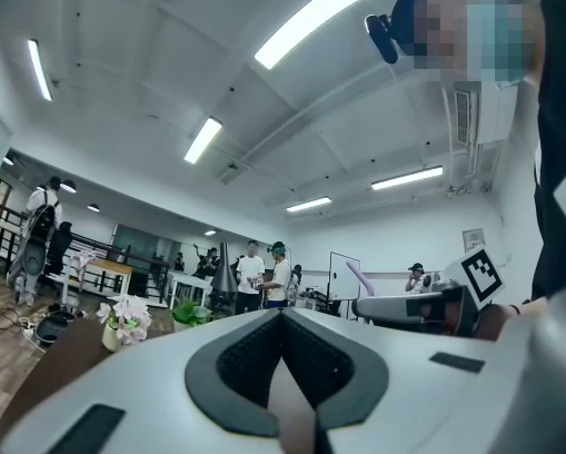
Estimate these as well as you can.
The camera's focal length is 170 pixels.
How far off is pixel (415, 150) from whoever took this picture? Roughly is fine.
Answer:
2.5 m.
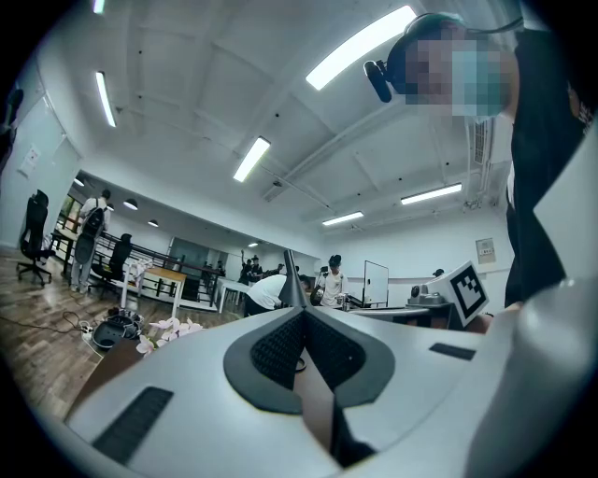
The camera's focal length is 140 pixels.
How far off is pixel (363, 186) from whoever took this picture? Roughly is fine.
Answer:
3.2 m.
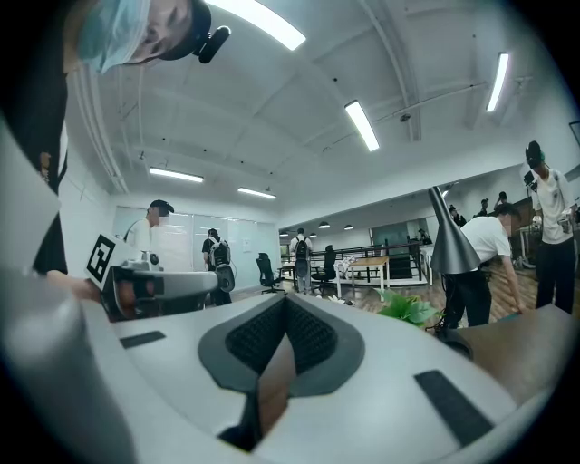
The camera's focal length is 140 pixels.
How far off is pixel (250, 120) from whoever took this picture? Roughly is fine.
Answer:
2.3 m.
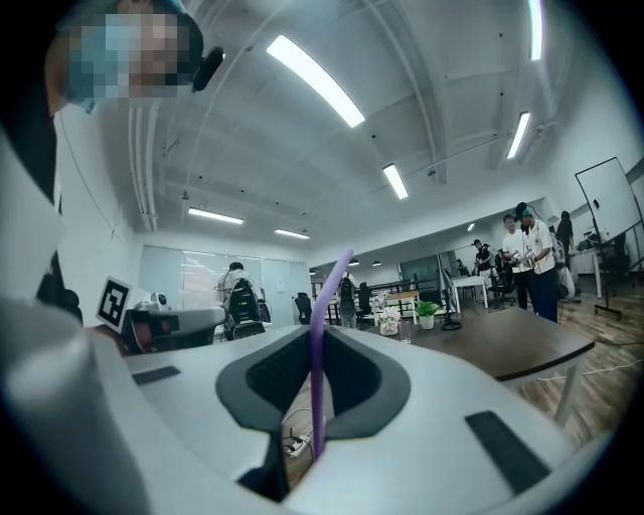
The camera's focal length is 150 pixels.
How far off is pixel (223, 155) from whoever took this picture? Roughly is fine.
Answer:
2.3 m.
